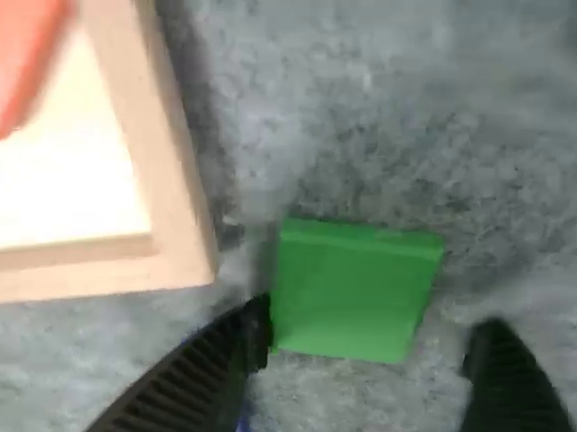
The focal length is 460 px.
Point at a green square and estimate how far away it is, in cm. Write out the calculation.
Position in the image: (350, 291)
Edge pixels: (275, 283), (427, 300)
Apparent size = sqrt((427 - 275)**2 + (300 - 283)**2) = 153 px
Real size ~ 3.4 cm
Depth = focal length * real size / apparent size = 460 * 3.4 / 153 = 10.2 cm
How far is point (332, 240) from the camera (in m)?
0.10
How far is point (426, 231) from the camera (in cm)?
10.1
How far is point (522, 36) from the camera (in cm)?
7.9
